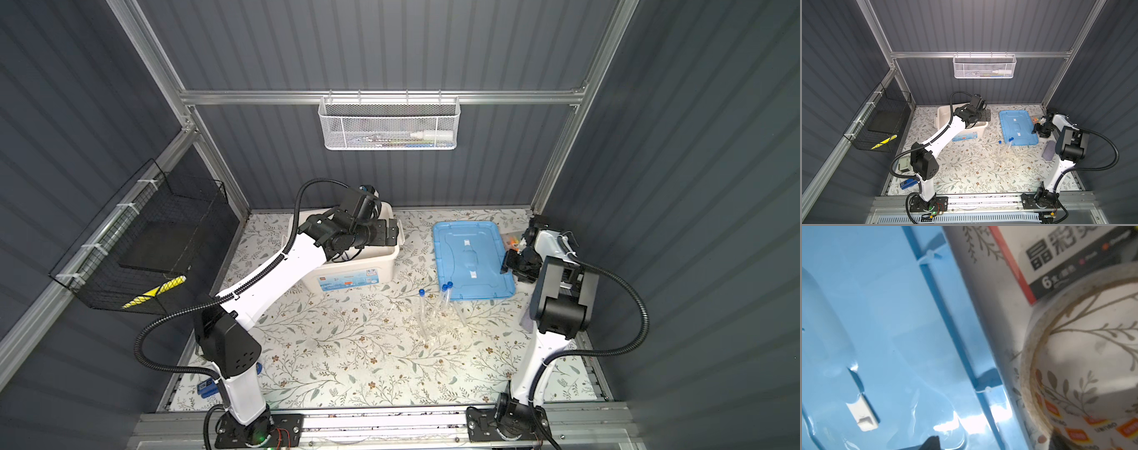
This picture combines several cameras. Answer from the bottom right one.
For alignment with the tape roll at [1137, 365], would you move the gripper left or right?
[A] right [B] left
[A] right

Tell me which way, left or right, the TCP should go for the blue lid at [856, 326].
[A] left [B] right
[A] left

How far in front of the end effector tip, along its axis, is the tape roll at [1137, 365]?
1.8cm

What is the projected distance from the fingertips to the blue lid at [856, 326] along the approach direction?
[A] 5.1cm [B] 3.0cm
[A] 5.1cm

